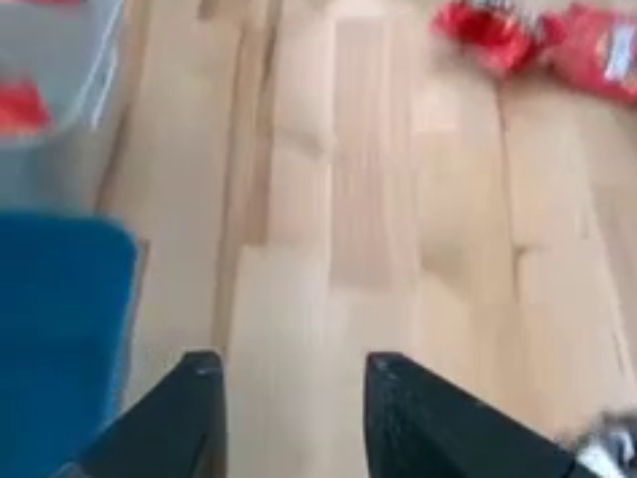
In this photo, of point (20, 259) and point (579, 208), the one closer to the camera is point (20, 259).
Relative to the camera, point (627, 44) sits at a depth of 54.1 centimeters.
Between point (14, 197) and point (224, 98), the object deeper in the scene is point (224, 98).
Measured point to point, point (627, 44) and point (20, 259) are 38.1 centimeters apart.
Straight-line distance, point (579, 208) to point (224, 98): 20.0 centimeters.
